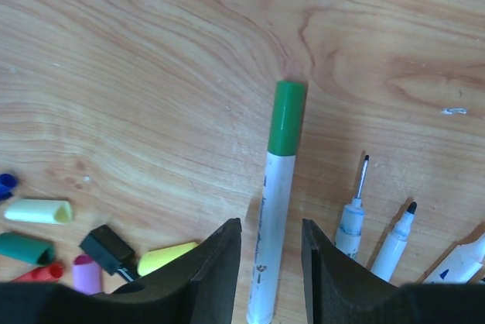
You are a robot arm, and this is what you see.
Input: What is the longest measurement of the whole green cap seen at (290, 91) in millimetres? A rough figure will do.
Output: 30
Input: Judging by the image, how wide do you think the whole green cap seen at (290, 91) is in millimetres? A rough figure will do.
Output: 12
